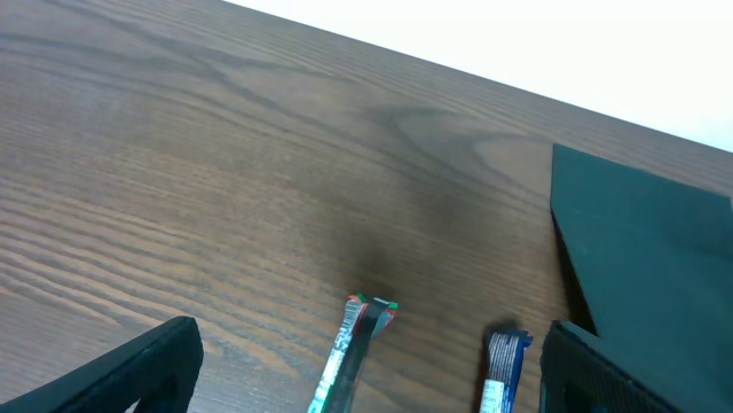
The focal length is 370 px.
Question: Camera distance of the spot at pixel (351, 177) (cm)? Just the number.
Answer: 34.9

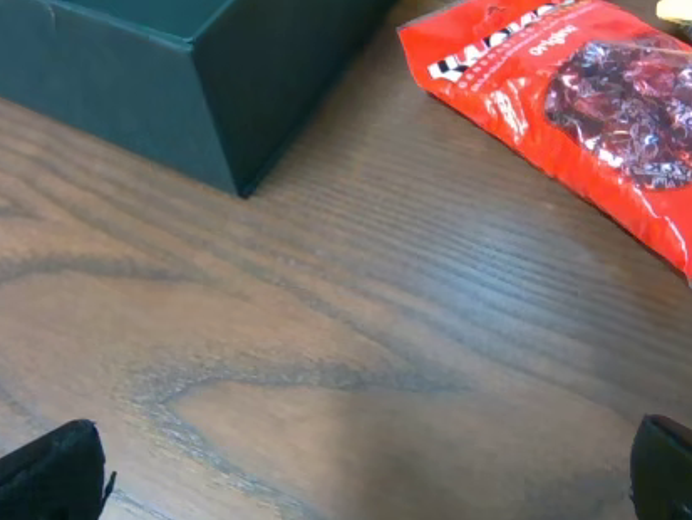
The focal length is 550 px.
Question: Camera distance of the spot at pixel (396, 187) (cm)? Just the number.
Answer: 23.9

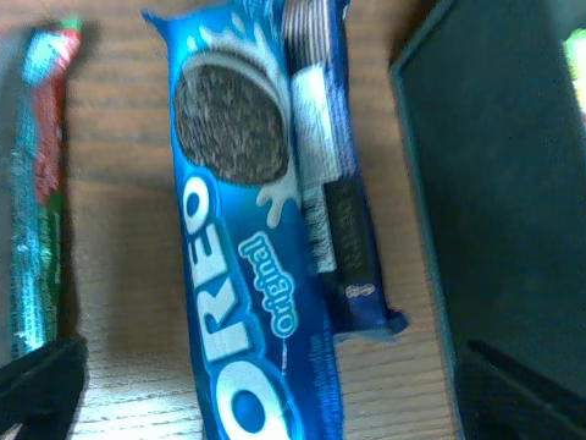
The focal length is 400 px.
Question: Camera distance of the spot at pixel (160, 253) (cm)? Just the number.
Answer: 15.1

